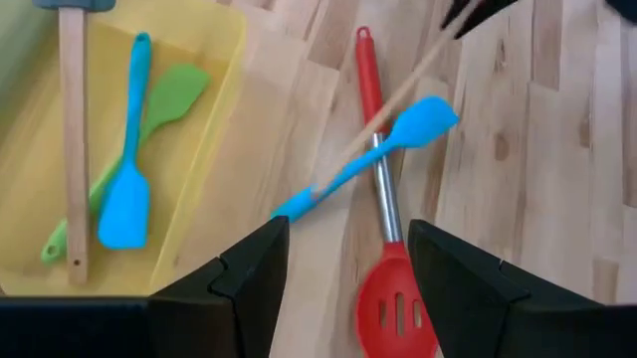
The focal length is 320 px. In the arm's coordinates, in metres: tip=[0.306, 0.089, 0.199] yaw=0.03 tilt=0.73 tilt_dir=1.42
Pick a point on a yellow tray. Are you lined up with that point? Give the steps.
Yellow tray: at (204, 158)
Going straight down, the gripper lands at: (300, 280)
Gap right in the picture ≈ -0.092 m
Gap up in the picture ≈ 0.107 m
Picture right, in the arm's axes = (cos(yaw), sin(yaw)) = (cos(0.03), sin(0.03)) = (1.000, 0.030)
Picture up, in the arm's axes = (-sin(yaw), cos(yaw)) = (-0.030, 1.000)
Move = gap right * picture right + gap up * picture up = -0.092 * (1.000, 0.030) + 0.107 * (-0.030, 1.000) = (-0.095, 0.104) m
Goal = tip + move = (0.306, 0.089) + (-0.095, 0.104) = (0.211, 0.193) m
Length of the move = sqrt((-0.095)^2 + 0.104^2) = 0.141 m
Lined up (within 0.02 m)? 0.141 >= 0.02, so no
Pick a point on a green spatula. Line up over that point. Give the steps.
Green spatula: at (163, 104)
Going straight down, the gripper lands at: (300, 280)
Gap right in the picture ≈ -0.133 m
Gap up in the picture ≈ 0.156 m
Picture right, in the arm's axes = (cos(yaw), sin(yaw)) = (cos(0.03), sin(0.03)) = (1.000, 0.030)
Picture up, in the arm's axes = (-sin(yaw), cos(yaw)) = (-0.030, 1.000)
Move = gap right * picture right + gap up * picture up = -0.133 * (1.000, 0.030) + 0.156 * (-0.030, 1.000) = (-0.138, 0.152) m
Goal = tip + move = (0.306, 0.089) + (-0.138, 0.152) = (0.168, 0.241) m
Length of the move = sqrt((-0.138)^2 + 0.152^2) = 0.205 m
Lined up already (within 0.02 m)? 0.205 >= 0.02, so no
